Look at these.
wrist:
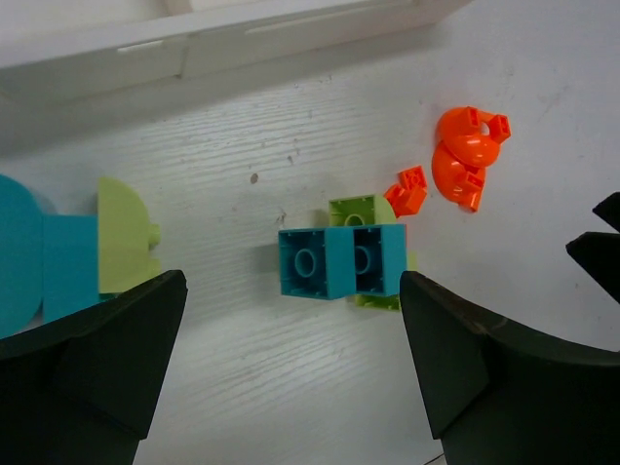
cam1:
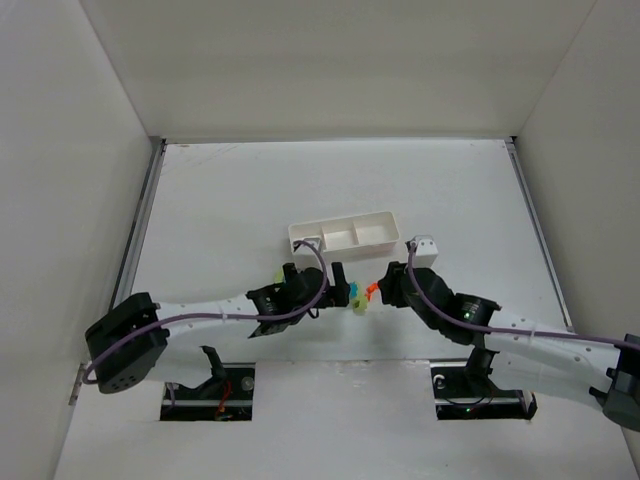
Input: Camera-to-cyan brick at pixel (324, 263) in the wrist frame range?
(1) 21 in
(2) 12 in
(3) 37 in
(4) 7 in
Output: 4
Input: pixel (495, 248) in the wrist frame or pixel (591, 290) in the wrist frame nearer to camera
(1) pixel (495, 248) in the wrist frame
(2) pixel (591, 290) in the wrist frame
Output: 1
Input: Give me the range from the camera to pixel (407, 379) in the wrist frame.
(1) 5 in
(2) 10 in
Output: 2
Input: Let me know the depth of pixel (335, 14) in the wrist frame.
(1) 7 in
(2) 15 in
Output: 1
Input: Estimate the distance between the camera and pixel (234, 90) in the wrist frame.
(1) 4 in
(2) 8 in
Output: 2
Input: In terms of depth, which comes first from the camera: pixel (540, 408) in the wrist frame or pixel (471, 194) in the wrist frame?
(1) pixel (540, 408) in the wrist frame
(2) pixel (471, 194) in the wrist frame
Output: 1
